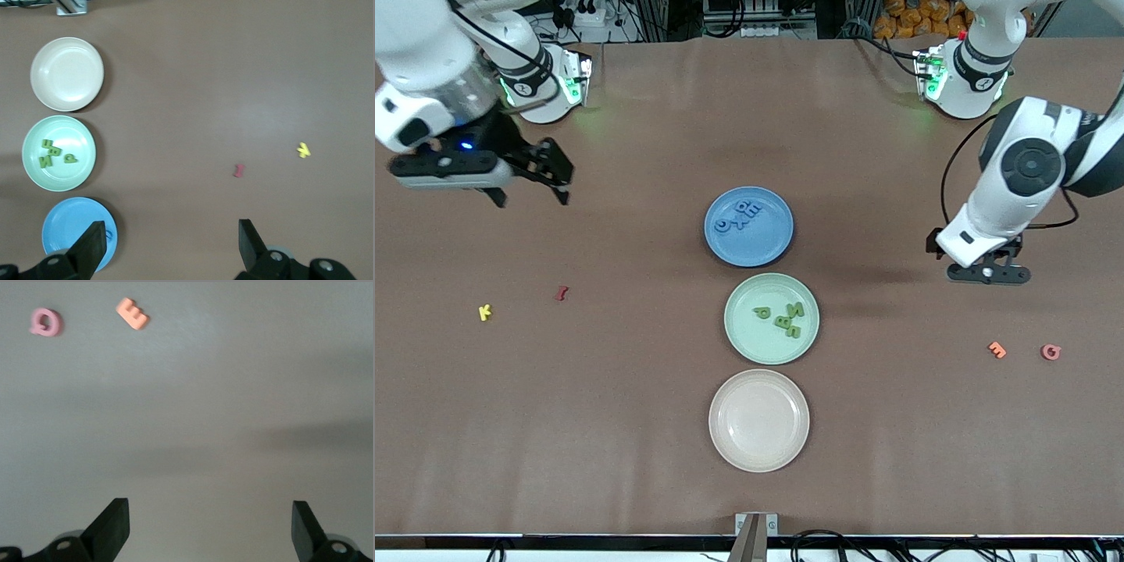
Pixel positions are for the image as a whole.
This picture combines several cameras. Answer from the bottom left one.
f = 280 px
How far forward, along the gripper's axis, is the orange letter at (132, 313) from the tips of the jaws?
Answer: About 156mm.
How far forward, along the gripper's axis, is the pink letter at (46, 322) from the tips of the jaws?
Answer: About 181mm.
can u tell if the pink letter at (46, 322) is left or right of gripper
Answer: It's left for the pink letter at (46, 322).
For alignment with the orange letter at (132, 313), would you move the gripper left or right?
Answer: My answer: left.
